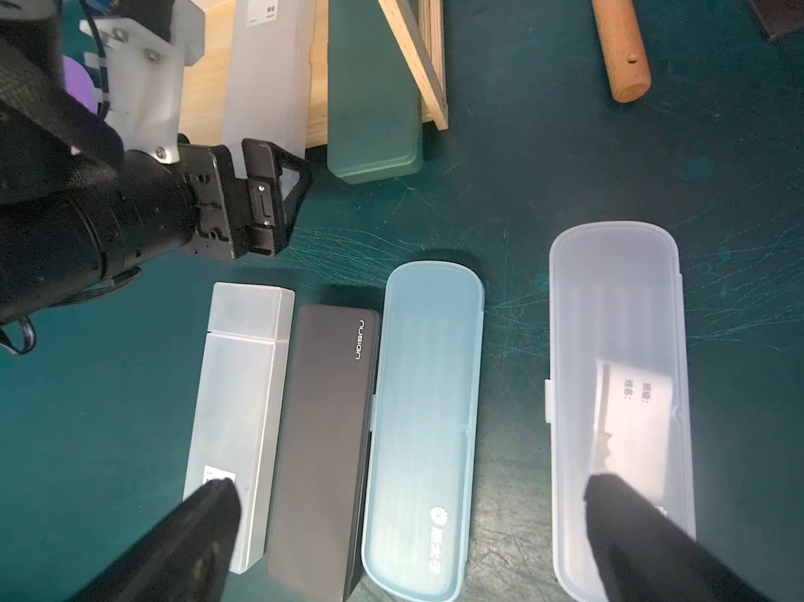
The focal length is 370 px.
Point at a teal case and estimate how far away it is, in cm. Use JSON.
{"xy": [417, 524], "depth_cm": 25.9}
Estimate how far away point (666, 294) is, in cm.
23.0
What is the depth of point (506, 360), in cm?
27.0
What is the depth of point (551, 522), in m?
0.246
